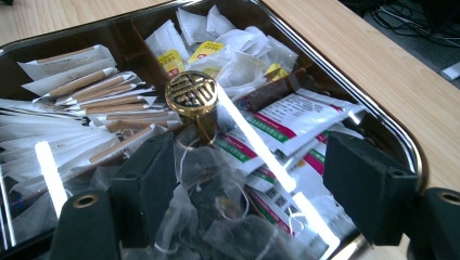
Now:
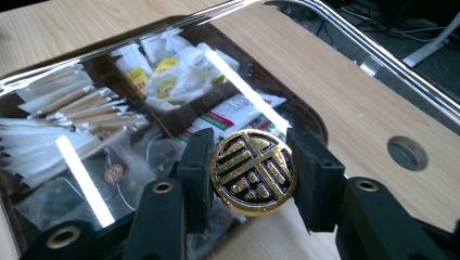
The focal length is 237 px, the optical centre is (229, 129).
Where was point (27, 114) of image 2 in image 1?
[33, 96]
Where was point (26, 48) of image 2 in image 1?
[44, 17]
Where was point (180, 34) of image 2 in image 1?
[223, 12]
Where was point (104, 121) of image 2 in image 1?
[127, 115]
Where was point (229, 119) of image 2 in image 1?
[287, 127]
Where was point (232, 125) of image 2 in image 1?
[293, 135]
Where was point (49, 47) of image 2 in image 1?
[69, 17]
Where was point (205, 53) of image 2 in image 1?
[256, 39]
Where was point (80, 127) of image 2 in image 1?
[96, 120]
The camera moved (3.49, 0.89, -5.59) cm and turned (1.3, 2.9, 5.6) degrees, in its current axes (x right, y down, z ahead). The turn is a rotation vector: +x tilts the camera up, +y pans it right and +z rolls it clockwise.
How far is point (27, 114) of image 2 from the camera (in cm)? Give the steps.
Same point in image 1: (33, 96)
Lens distortion: small
Without the rotation = (33, 96) rotated by (-1.3, -2.9, -5.6) degrees = (10, 121)
Shift in x = 10 - 27 = -17 px
Pixels from centre = 10 - 229 = -219 px
Depth = (focal length · move right - pixels from centre · move ahead) / shift = (237 · 3.49 - (-219) · (-5.59)) / (-17) = (827.13 - 1224.21) / (-17) = -397.08 / (-17) = 23.4 cm
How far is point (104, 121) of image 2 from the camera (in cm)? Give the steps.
Same point in image 1: (127, 115)
Lens distortion: small
Without the rotation = (127, 115) rotated by (-1.3, -2.9, -5.6) degrees = (112, 131)
Shift in y = 131 - 121 = 10 px
Pixels from centre = 131 - 129 = 2 px
Depth = (focal length · move down - pixels from centre · move ahead) / shift = (237 · 0.89 - 2 · (-5.59)) / 10 = (210.93 - (-11.18)) / 10 = 222.11 / 10 = 22.2 cm
